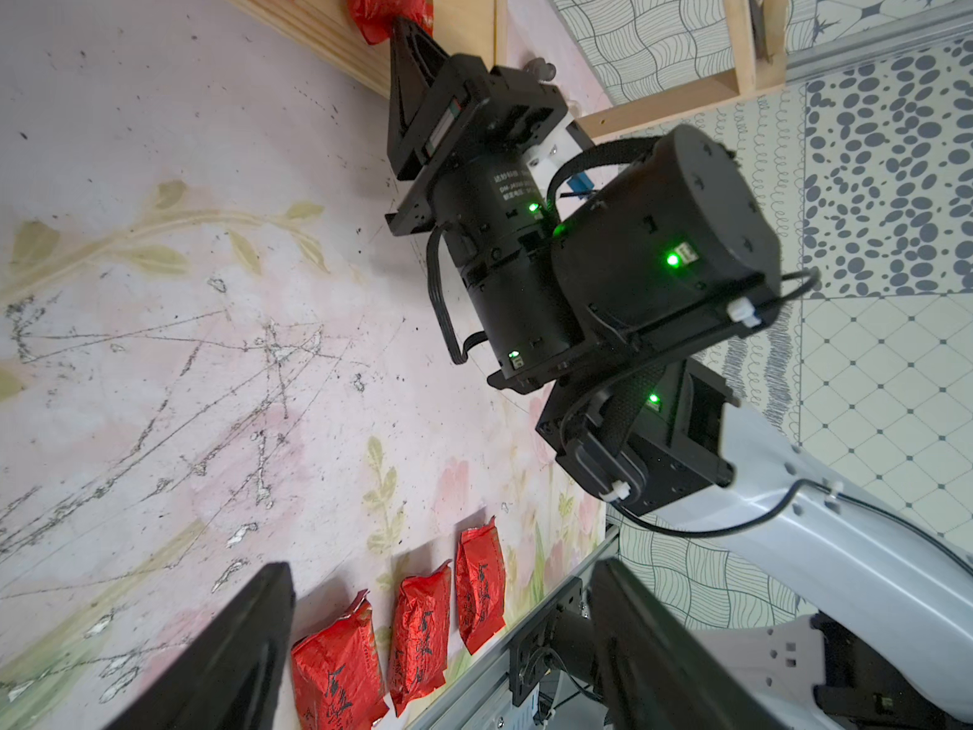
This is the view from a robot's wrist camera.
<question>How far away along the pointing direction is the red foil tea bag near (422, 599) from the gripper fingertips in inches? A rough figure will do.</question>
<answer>6 inches</answer>
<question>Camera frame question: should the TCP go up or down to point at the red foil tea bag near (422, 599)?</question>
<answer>Down</answer>
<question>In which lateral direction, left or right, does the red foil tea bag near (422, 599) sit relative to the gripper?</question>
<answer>Left</answer>
